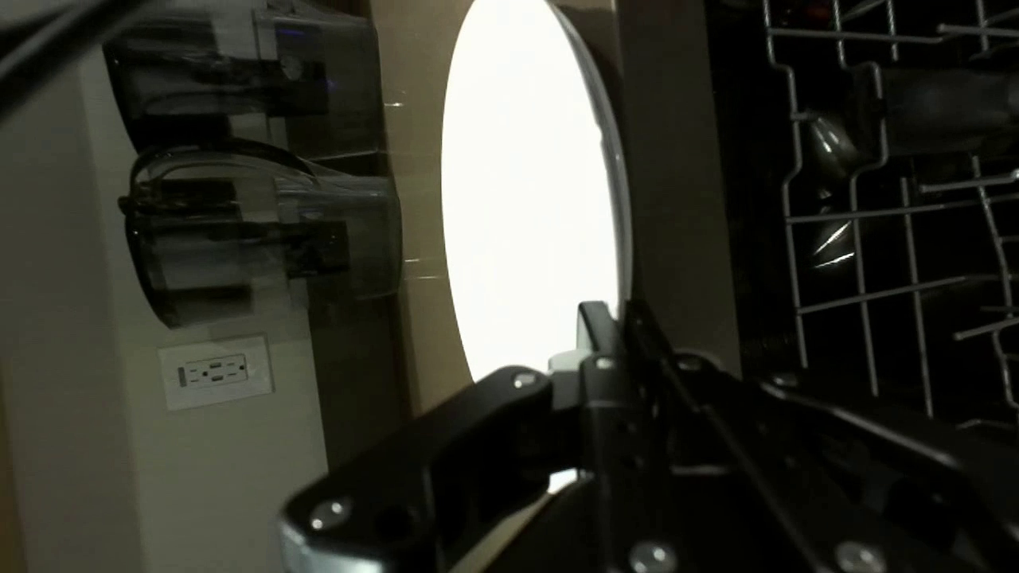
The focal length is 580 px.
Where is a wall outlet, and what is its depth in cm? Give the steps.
Position in the image: (217, 372)
Edges: (211, 341), (221, 402)
Span in pixels = √((221 - 211)² + (402 - 341)²) = 62 px
Physical span ≈ 7.8 cm
Distance = focal length · physical span / span in pixels = 580 · 7.8 / 62 = 73.0 cm
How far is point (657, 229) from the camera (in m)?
0.215
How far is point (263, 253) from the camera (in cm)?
62.5
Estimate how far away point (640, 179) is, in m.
0.212
